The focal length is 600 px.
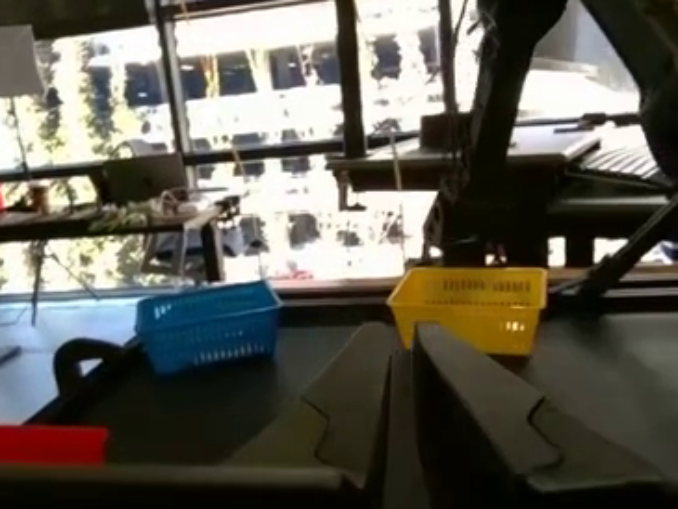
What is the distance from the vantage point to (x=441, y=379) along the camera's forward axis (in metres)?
0.081

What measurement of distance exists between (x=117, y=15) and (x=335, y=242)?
1678 mm

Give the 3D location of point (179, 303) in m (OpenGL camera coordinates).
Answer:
(-0.192, -0.059, -0.718)

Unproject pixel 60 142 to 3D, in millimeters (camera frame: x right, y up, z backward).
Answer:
(-1575, 634, -3341)

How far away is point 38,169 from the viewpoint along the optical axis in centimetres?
333.9

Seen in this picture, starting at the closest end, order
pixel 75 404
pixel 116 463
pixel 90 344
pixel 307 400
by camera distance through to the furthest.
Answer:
pixel 307 400, pixel 116 463, pixel 75 404, pixel 90 344

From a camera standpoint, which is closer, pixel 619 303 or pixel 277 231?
pixel 619 303

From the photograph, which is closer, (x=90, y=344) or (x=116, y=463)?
(x=116, y=463)

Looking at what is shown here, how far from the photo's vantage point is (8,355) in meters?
2.962

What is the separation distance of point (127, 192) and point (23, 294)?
5.138ft

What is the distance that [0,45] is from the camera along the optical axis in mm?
3126

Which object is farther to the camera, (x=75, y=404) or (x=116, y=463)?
(x=75, y=404)

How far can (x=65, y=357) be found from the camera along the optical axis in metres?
0.643

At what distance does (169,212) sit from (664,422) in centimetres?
198.2

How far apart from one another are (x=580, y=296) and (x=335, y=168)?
2.014 ft

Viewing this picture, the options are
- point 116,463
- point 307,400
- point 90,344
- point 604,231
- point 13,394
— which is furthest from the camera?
point 13,394

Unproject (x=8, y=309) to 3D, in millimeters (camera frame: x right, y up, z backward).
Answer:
(-1960, -325, -3501)

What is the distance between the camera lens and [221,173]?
327.9cm

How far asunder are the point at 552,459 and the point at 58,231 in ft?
7.507

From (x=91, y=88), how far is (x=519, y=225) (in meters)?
2.928

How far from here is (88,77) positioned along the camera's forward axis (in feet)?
10.649

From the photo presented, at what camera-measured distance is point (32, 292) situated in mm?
3474

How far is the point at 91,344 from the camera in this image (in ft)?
2.107
